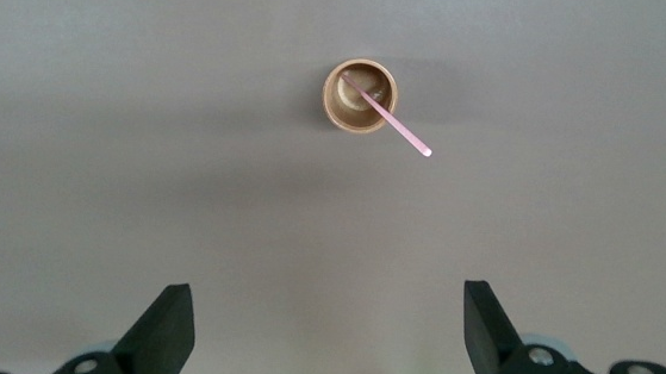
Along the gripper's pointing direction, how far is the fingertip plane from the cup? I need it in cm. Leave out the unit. 44.8
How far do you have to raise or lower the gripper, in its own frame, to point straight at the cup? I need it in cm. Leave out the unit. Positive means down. -2.5
